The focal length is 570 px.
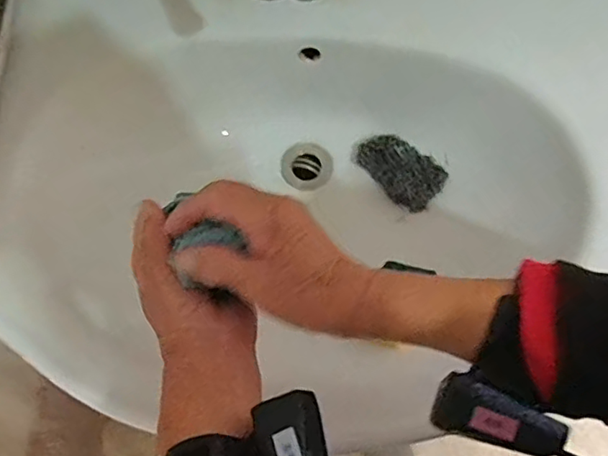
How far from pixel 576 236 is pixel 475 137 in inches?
5.71

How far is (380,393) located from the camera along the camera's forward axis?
481 mm

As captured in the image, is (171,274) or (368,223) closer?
(171,274)

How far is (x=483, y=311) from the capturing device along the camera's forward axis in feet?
1.03

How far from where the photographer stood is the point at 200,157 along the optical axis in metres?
0.63

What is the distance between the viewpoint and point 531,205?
571mm

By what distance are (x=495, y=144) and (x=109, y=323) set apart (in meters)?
0.42

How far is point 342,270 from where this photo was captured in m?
0.33

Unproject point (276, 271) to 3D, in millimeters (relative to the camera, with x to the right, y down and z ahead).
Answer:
(-16, 25, 330)

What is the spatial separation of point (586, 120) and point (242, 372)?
0.42 metres

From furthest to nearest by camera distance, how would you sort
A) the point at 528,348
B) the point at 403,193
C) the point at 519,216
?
1. the point at 403,193
2. the point at 519,216
3. the point at 528,348

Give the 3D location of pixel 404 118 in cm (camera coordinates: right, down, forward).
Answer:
(11.4, -12.4, 64.3)

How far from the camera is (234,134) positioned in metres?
0.65

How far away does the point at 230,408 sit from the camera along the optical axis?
324 millimetres

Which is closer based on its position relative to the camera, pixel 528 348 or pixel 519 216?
pixel 528 348

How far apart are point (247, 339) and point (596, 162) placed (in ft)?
1.27

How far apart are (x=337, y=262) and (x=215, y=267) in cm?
7.3

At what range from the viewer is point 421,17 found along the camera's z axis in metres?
0.58

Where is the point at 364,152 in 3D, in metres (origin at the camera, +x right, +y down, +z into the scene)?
(0.071, -0.088, 0.662)

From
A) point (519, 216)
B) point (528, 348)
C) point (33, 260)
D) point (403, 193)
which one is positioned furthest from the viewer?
point (403, 193)

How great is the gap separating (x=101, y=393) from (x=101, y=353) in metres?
0.03

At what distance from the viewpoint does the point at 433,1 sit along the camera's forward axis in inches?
22.51

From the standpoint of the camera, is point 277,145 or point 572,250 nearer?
point 572,250
